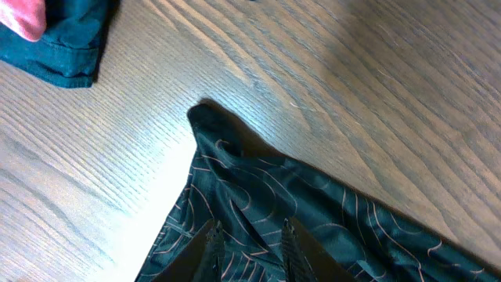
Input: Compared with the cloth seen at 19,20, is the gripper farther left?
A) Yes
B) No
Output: B
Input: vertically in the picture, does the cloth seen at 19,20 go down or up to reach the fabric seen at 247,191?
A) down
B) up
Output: A
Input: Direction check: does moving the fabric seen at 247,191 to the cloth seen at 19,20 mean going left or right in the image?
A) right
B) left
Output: B
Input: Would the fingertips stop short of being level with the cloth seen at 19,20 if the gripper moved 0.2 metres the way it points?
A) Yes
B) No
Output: B
